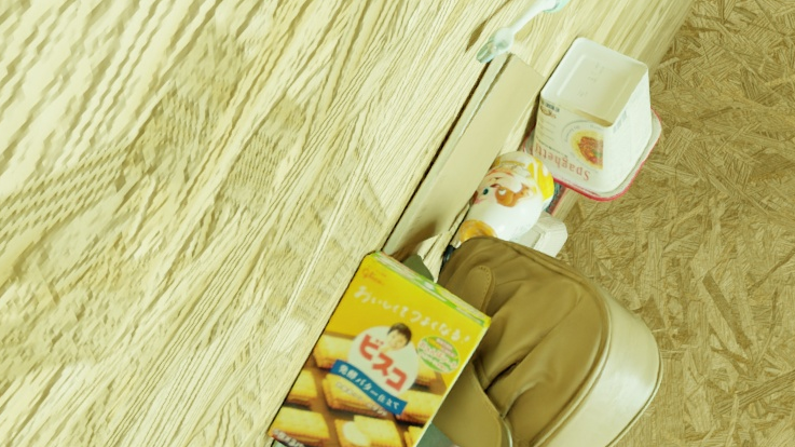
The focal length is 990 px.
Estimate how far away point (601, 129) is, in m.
0.90
